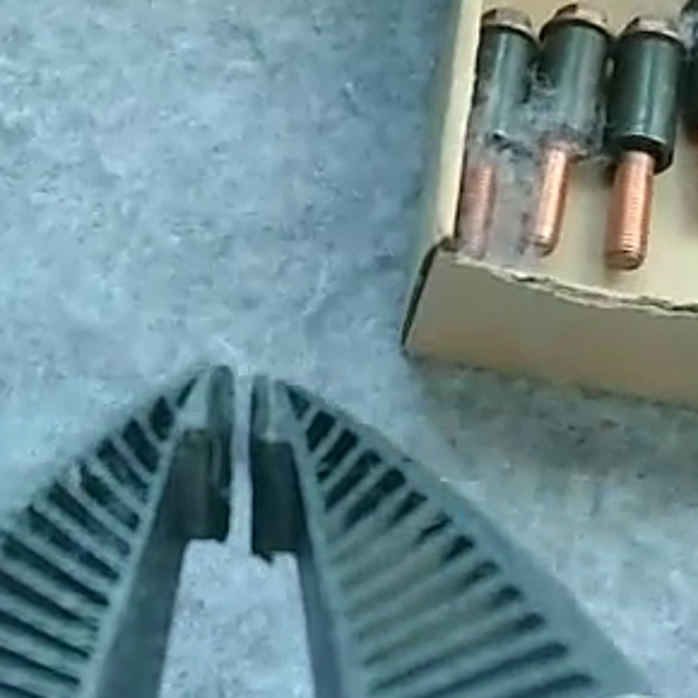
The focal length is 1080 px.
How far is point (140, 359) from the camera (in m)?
0.249
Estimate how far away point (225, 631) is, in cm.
21.9
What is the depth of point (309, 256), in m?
0.268
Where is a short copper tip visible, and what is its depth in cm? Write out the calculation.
Location: (636, 167)
Edges: (624, 270), (635, 153)
Size in pixels = √((635 − 624)² + (270 − 153)²) = 118 px
Physical size ≈ 3.1 cm
Distance from the camera = focal length × physical size / size in pixels = 1080 × 3.1 / 118 = 28.4 cm
